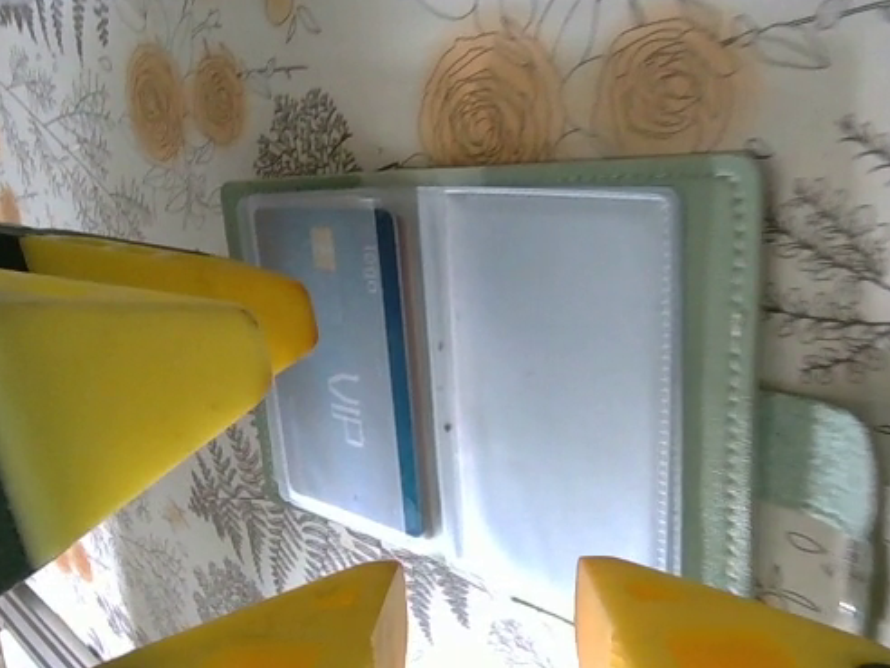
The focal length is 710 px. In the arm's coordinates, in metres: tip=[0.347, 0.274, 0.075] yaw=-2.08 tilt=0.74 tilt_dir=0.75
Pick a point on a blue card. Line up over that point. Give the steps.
Blue card: at (342, 370)
Going straight down, the gripper lands at: (676, 460)
Offset right in the picture ≈ -0.094 m
Offset up in the picture ≈ 0.002 m
Picture right, in the arm's axes = (cos(yaw), sin(yaw)) = (cos(-2.08), sin(-2.08)) = (-0.487, -0.873)
Picture up, in the arm's axes = (-sin(yaw), cos(yaw)) = (0.873, -0.487)
Move = offset right × picture right + offset up × picture up = -0.094 × (-0.487, -0.873) + 0.002 × (0.873, -0.487) = (0.048, 0.081) m
New position = tip + move = (0.347, 0.274) + (0.048, 0.081) = (0.395, 0.355) m
Length of the move = √(0.048² + 0.081²) = 0.094 m
Lined up already (within 0.02 m)? 0.094 ≥ 0.02, so no
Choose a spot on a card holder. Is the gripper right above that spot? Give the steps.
Card holder: at (567, 379)
Going straight down, the gripper lands at: (676, 460)
Offset right in the picture ≈ -0.024 m
Offset up in the picture ≈ 0.012 m
Picture right, in the arm's axes = (cos(yaw), sin(yaw)) = (cos(-2.08), sin(-2.08)) = (-0.487, -0.873)
Picture up, in the arm's axes = (-sin(yaw), cos(yaw)) = (0.873, -0.487)
Move = offset right × picture right + offset up × picture up = -0.024 × (-0.487, -0.873) + 0.012 × (0.873, -0.487) = (0.022, 0.015) m
New position = tip + move = (0.347, 0.274) + (0.022, 0.015) = (0.369, 0.289) m
Length of the move = √(0.022² + 0.015²) = 0.027 m
Lined up (within 0.02 m)? 0.027 ≥ 0.02, so no
